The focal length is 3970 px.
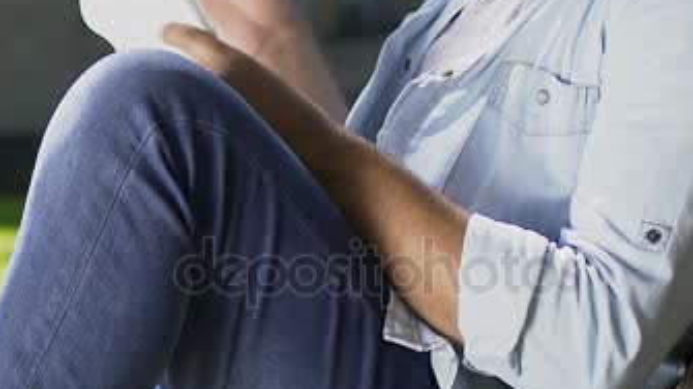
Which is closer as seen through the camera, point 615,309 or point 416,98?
point 615,309

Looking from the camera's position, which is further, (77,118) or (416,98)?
(416,98)

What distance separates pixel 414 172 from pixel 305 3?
70.6ft

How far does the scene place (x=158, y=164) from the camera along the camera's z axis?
179 inches

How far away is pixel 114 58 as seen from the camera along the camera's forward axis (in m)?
4.62

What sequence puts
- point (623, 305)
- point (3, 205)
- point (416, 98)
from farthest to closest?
point (3, 205) > point (416, 98) > point (623, 305)

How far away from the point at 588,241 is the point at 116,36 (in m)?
0.81

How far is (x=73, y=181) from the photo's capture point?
4573mm

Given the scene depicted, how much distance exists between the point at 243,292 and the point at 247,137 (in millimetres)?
188

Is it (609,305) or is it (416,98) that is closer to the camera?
(609,305)

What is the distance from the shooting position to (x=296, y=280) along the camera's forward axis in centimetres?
472

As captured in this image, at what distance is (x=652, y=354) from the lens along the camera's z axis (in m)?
4.62

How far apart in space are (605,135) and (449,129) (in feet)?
2.24

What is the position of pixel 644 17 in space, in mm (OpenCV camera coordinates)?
(352, -209, 4686)

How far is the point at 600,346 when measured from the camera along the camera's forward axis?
455 cm

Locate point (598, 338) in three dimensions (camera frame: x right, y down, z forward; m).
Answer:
(0.29, 0.16, 4.56)

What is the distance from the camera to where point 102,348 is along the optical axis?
4.57 m

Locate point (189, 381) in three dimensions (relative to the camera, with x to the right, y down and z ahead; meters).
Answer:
(-0.19, 0.23, 4.80)

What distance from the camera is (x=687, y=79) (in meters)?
4.52

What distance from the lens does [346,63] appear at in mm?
26476

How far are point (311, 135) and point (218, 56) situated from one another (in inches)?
5.9

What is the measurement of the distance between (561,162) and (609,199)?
383 millimetres

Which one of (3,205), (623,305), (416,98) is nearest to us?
(623,305)
